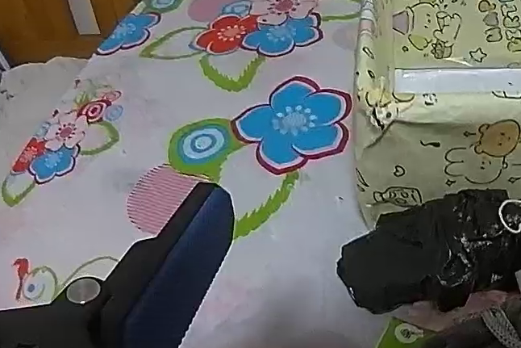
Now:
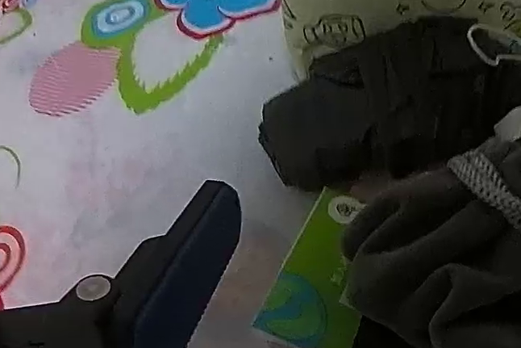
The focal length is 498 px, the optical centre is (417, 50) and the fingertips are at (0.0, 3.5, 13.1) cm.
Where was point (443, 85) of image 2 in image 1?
[479, 245]
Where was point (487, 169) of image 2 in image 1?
[506, 322]
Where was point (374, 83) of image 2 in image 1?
[429, 244]
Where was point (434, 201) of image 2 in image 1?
[470, 340]
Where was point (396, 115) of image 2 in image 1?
[445, 268]
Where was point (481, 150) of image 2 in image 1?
[503, 308]
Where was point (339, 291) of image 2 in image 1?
out of view
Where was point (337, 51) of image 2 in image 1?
[400, 211]
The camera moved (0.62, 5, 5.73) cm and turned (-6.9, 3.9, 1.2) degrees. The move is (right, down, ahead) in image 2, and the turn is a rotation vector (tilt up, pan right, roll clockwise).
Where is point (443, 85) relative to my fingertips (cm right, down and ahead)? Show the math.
Same point in image 1: (479, 245)
Lens distortion: too large to triangulate
Estimated depth ≈ 16.0 cm
Right of the camera = (x - centre x) · depth / focal length = (443 - 417) · 16.0 / 498 = 0.8 cm
Down from the camera = (y - centre y) · depth / focal length = (85 - 50) · 16.0 / 498 = 1.1 cm
Offset = (right, down, depth) - fingertips = (0.8, 1.1, 16.0) - (0.0, 3.5, 13.1) = (0.8, -2.4, 2.9) cm
Between the fingers? no
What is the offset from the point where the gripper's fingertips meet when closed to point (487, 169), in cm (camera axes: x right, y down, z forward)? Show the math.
Same point in image 1: (506, 322)
Lens distortion: too large to triangulate
Estimated depth ≈ 11.3 cm
Right of the camera = (x - centre x) · depth / focal length = (487 - 417) · 11.3 / 498 = 1.6 cm
Down from the camera = (y - centre y) · depth / focal length = (169 - 50) · 11.3 / 498 = 2.7 cm
Offset = (right, down, depth) - fingertips = (1.6, 2.7, 11.3) - (0.0, 3.5, 13.1) = (1.6, -0.8, -1.8) cm
Between the fingers? maybe
